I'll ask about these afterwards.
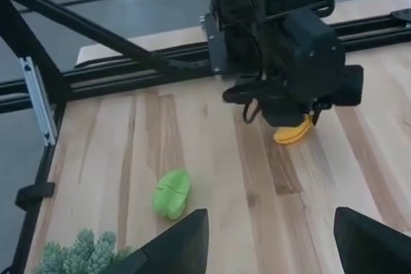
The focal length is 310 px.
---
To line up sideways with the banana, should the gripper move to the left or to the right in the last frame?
right
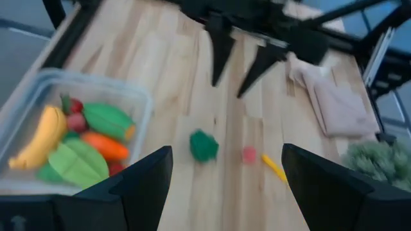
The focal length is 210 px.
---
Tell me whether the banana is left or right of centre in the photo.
left
